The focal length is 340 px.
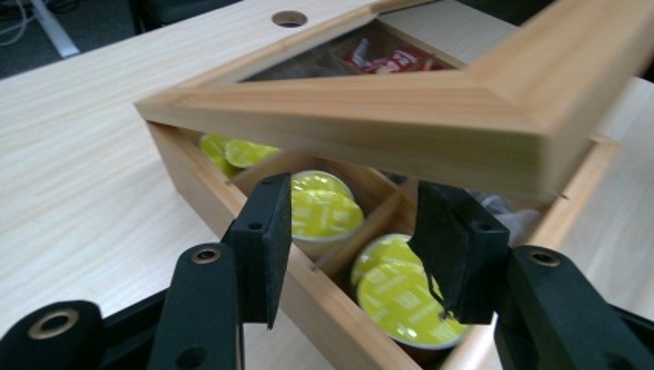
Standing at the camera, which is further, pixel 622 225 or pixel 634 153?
pixel 634 153

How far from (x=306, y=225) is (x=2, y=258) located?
0.22 meters

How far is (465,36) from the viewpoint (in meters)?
0.46

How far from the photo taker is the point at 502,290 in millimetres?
74

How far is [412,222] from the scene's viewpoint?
197 mm

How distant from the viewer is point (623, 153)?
334 millimetres

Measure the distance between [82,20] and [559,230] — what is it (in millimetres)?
2054

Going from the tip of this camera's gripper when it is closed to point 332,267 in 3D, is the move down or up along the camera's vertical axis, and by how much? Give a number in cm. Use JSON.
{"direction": "down", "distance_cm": 3.6}

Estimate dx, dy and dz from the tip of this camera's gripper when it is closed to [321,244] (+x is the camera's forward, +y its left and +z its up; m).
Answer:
(0.055, 0.012, -0.022)

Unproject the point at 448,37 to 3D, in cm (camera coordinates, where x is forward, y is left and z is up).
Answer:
(45.4, -16.5, 20.1)

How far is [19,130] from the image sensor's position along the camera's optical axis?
0.30 m

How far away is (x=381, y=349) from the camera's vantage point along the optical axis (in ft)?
0.46

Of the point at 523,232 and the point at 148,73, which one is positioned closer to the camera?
the point at 523,232

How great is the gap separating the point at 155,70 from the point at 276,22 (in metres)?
0.19

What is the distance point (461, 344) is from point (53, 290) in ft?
0.81

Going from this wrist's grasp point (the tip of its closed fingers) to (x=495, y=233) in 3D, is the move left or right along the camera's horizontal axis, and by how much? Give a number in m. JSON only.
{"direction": "right", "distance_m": 0.027}

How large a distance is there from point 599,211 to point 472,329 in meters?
0.22

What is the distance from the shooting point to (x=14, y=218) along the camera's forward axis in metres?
0.25

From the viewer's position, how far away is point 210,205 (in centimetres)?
20.8

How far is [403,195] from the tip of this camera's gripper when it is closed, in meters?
0.09

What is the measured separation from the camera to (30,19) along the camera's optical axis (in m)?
1.55

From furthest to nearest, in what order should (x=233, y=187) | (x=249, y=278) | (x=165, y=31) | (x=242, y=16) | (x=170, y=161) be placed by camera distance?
(x=242, y=16)
(x=165, y=31)
(x=170, y=161)
(x=233, y=187)
(x=249, y=278)

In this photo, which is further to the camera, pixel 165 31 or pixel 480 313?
pixel 165 31

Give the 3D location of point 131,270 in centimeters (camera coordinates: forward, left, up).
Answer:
(22.9, 13.4, -5.9)

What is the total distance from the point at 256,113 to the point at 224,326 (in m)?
0.07

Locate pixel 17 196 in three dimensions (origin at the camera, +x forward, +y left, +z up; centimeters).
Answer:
(26.0, 24.2, -0.9)

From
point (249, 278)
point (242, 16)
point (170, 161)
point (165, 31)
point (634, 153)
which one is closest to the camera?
point (249, 278)
